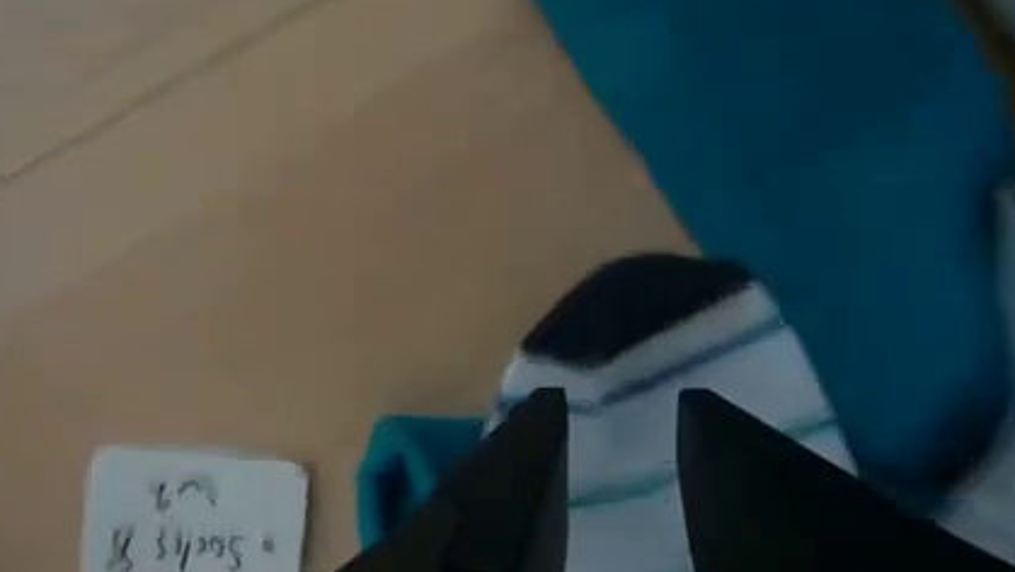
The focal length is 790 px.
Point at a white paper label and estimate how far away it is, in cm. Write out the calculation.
Location: (199, 519)
Edge pixels: (83, 517), (308, 517)
Span in pixels = 308 - 83 = 225 px
Physical span: about 4.7 cm
Distance from the camera = focal length * physical span / span in pixels = 790 * 4.7 / 225 = 16.5 cm
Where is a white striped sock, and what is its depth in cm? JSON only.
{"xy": [618, 544], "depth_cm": 15.1}
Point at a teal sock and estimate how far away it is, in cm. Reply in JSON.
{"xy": [790, 107], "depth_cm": 16.1}
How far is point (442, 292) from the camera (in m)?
0.164
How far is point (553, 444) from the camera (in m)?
0.085
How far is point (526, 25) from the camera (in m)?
0.170
